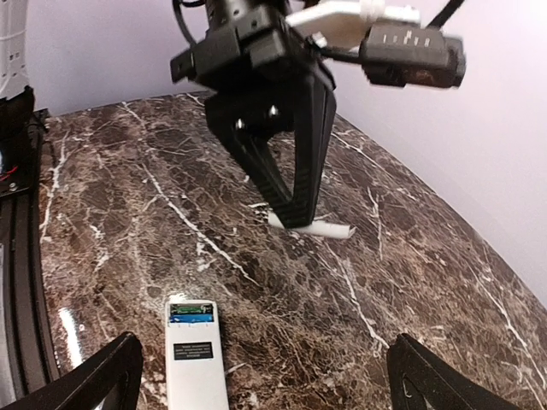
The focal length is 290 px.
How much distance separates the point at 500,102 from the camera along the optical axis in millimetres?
419

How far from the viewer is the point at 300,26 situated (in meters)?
0.132

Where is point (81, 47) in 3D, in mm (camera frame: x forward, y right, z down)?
(505, -415, -357)

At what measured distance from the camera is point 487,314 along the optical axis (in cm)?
34.8

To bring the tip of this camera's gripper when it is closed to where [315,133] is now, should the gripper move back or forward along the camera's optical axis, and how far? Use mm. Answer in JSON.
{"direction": "forward", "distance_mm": 49}

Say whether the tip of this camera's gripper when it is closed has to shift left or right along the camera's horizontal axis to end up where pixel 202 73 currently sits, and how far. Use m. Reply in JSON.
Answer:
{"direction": "left", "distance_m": 0.032}

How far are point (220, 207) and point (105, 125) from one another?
1.072ft

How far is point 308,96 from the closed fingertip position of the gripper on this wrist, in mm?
114

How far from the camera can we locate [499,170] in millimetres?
457

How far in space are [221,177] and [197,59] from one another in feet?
1.106

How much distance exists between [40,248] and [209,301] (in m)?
0.235

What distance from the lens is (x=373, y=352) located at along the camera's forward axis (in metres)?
0.291

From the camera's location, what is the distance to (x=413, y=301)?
1.152ft

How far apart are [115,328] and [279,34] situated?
11.68 inches

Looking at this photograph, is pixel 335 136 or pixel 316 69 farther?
pixel 335 136

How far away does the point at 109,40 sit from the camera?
1.748ft

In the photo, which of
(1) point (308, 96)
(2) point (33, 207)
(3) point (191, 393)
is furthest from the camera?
(2) point (33, 207)

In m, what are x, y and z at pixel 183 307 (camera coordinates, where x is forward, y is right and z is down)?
(0.283, -0.085, 0.105)

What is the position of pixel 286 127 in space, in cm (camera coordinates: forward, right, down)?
(16.8, 1.2, -4.6)

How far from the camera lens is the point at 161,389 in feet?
0.743

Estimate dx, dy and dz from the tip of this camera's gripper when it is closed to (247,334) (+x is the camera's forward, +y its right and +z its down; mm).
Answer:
(194, -19, 83)

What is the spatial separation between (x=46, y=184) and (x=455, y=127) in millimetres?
779

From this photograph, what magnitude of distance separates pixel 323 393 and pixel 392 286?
180 mm

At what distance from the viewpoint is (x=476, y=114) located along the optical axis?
1.546 ft

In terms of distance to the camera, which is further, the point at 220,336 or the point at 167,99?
the point at 167,99

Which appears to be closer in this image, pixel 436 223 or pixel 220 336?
pixel 220 336

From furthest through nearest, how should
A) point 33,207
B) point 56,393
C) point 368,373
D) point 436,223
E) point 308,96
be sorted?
point 436,223, point 33,207, point 368,373, point 308,96, point 56,393
